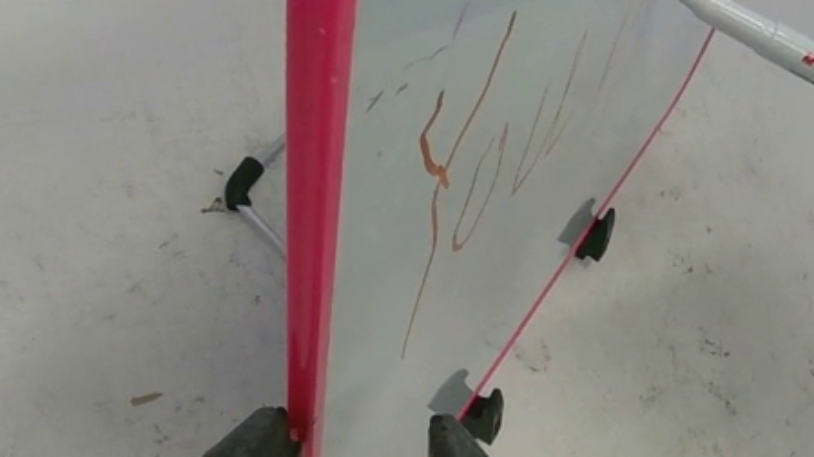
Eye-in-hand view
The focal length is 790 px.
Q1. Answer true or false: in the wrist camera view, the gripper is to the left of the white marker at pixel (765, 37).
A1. True

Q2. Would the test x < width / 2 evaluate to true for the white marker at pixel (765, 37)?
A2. No

